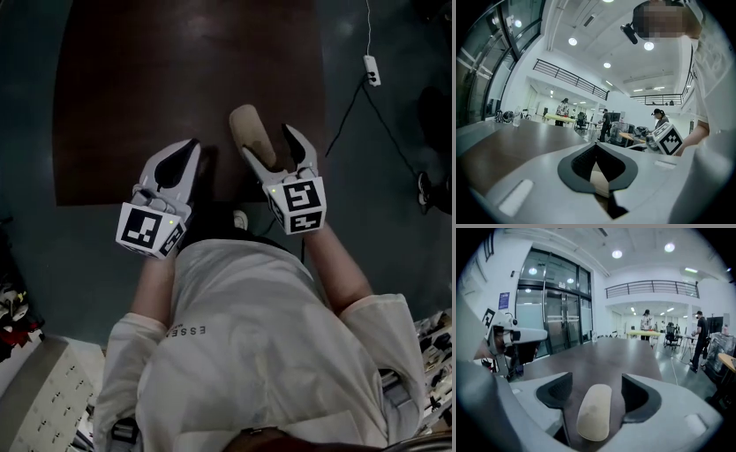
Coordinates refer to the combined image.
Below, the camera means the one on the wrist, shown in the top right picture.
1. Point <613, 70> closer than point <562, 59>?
No
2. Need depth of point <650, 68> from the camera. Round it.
Approx. 14 feet
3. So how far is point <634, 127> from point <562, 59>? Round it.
Approx. 21 feet
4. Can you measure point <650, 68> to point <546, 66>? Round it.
Approx. 26 feet
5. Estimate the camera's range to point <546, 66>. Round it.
Approx. 10 feet
